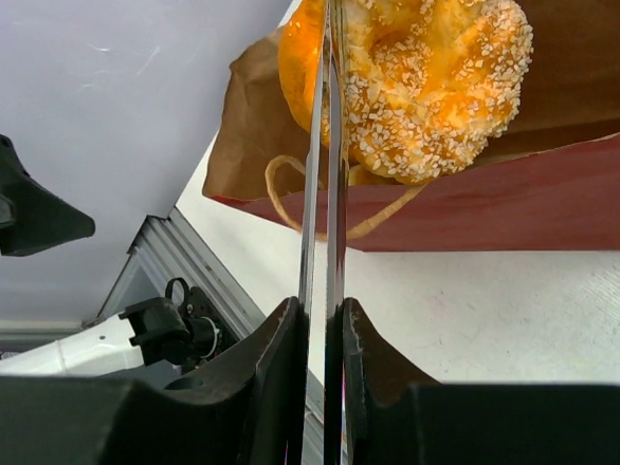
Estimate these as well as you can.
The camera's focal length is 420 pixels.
left or right the orange seeded bread at (434, 85):
Right.
the orange seeded bread at (434, 85) camera distance:
20.5 cm.
